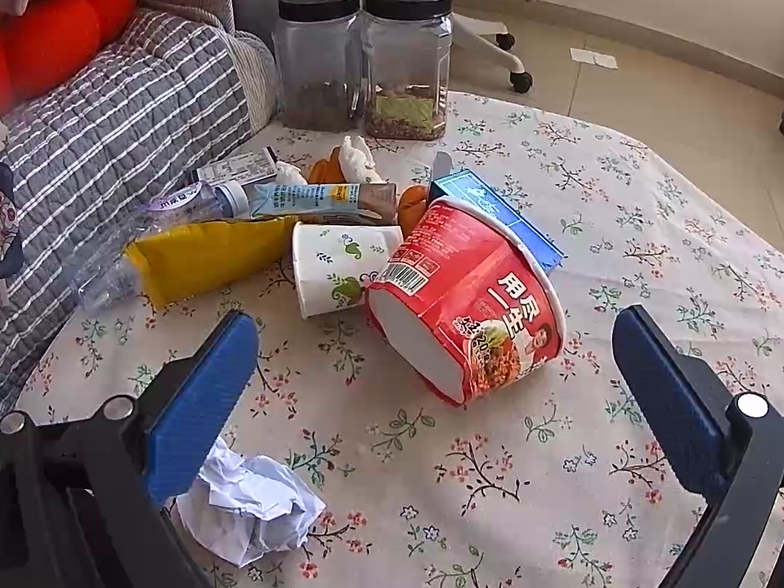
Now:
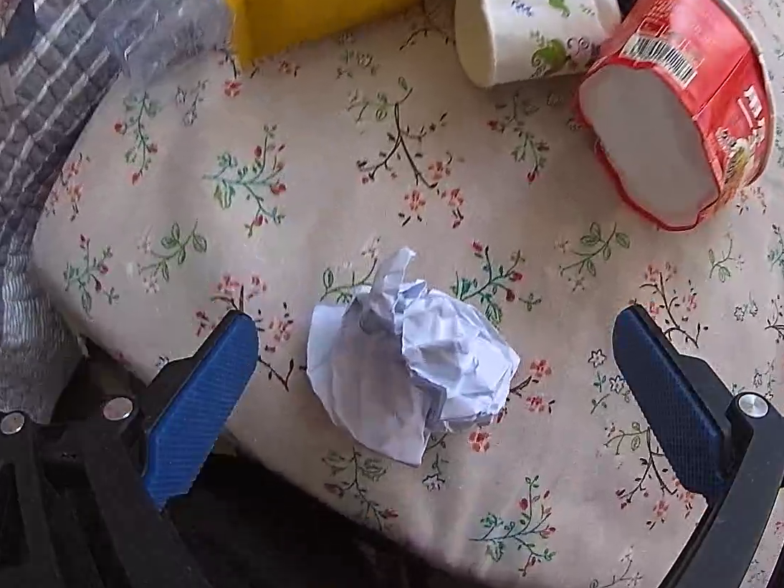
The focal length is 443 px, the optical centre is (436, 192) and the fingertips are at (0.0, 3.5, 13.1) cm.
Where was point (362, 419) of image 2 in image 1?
[213, 540]
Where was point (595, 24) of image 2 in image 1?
[384, 259]
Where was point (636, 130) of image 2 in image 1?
[403, 333]
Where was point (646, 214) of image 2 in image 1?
[448, 399]
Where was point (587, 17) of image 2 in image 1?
[377, 255]
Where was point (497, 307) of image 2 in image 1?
[321, 474]
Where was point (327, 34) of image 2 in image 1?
[213, 287]
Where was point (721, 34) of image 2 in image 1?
[467, 241]
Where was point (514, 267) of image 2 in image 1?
[333, 445]
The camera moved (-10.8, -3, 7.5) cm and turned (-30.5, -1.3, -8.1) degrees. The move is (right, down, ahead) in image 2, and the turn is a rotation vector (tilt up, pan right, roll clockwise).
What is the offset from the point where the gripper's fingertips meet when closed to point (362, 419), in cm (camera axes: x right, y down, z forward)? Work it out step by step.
In image 1: (213, 540)
Lens distortion: too large to triangulate
Depth by eye ≈ 16.5 cm
Right of the camera ≈ -3.0 cm
Down from the camera ≈ 9.4 cm
From the fingertips = (right, down, depth) - fingertips = (-3.0, 9.4, 16.5) - (0.0, 3.5, 13.1) = (-3.0, 5.9, 3.4) cm
Would the fingertips close on that exact spot? no
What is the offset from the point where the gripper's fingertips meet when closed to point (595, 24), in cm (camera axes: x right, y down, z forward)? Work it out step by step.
In image 1: (384, 259)
Lens distortion: too large to triangulate
Depth by eye ≈ 21.1 cm
Right of the camera ≈ 8.4 cm
Down from the camera ≈ -8.9 cm
From the fingertips = (right, down, depth) - fingertips = (8.4, -8.9, 21.1) - (0.0, 3.5, 13.1) = (8.4, -12.4, 8.0) cm
Would the fingertips close on that exact spot? no
